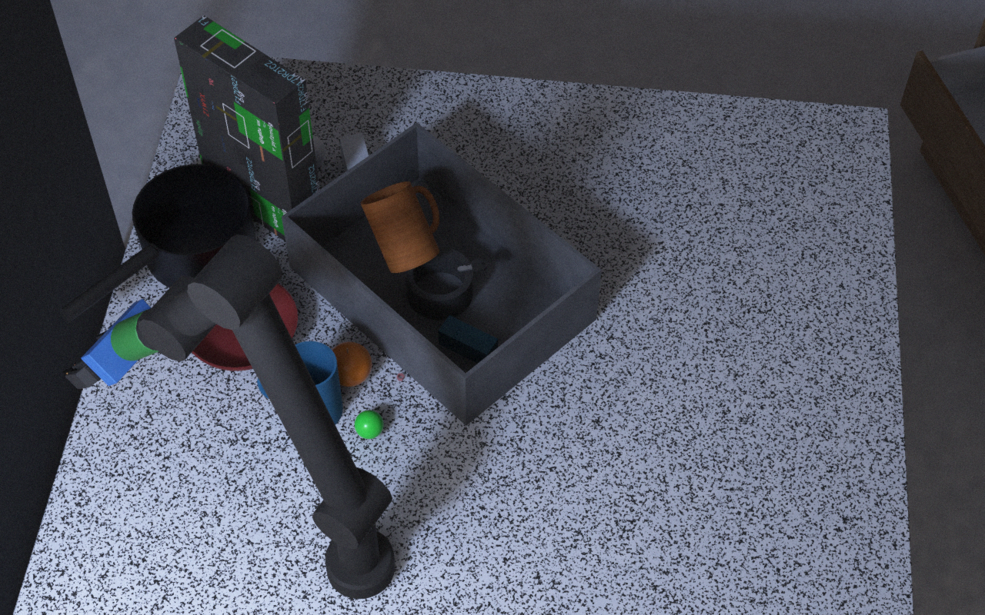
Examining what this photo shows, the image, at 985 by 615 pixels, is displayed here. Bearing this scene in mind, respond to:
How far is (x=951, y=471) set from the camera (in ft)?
9.298

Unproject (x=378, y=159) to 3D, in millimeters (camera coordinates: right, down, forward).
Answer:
(-167, -218, 2309)

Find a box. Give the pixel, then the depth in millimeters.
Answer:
[249,119], 2163 millimeters

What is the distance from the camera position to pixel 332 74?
2553 mm

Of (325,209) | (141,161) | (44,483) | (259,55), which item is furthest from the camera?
(141,161)

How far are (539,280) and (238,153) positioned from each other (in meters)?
0.475

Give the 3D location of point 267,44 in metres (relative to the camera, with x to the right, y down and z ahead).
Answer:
(-0.495, -0.578, 3.448)

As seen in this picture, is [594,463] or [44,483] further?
[44,483]

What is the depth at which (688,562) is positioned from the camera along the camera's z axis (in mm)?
2049

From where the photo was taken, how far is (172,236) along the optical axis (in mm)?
2352

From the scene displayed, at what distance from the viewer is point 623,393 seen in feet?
7.218

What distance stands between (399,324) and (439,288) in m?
0.181

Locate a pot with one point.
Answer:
[178,226]

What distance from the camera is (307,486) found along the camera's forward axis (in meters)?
2.111

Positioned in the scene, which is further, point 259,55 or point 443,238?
point 443,238

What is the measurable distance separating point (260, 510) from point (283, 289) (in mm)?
335

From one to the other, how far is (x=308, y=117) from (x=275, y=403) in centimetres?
56.7

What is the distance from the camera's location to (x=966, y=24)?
349.8 centimetres

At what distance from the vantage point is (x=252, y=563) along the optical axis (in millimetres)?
2044
